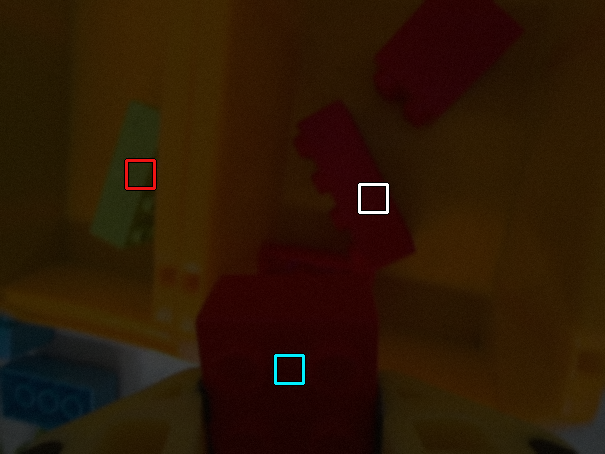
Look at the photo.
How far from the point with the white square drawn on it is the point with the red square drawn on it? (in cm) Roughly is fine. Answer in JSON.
{"answer_cm": 10}
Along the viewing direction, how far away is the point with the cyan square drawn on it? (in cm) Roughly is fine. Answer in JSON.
{"answer_cm": 7}
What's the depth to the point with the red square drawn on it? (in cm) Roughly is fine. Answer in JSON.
{"answer_cm": 18}
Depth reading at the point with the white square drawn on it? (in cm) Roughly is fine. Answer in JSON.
{"answer_cm": 16}
